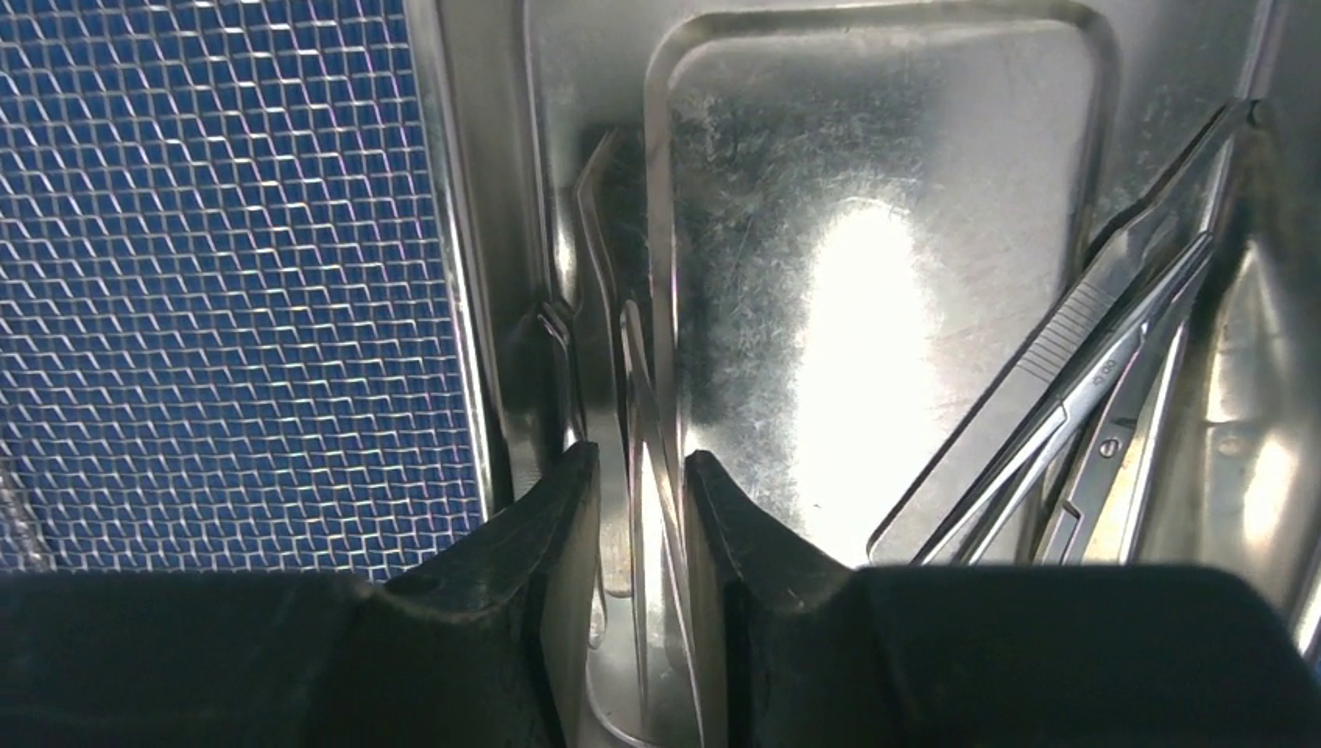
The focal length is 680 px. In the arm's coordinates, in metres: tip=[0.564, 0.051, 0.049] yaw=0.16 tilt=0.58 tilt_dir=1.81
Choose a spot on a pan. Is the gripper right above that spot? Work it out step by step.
Pan: pixel (873, 204)
Spot straight below the gripper: (642, 439)
Error right in the image: about 0.050 m
Error up in the image: about 0.055 m
Image right, in the arm's axes = (cos(yaw), sin(yaw)) = (cos(0.16), sin(0.16)) = (0.987, 0.159)
Image up, in the arm's axes = (-sin(yaw), cos(yaw)) = (-0.159, 0.987)
Move = error right * image right + error up * image up = 0.050 * (0.987, 0.159) + 0.055 * (-0.159, 0.987) = (0.041, 0.062) m
New position = tip + move = (0.564, 0.051) + (0.041, 0.062) = (0.605, 0.113) m
Distance to move = sqrt(0.041^2 + 0.062^2) = 0.074 m
Lined up (within 0.02 m)? 0.074 >= 0.02, so no
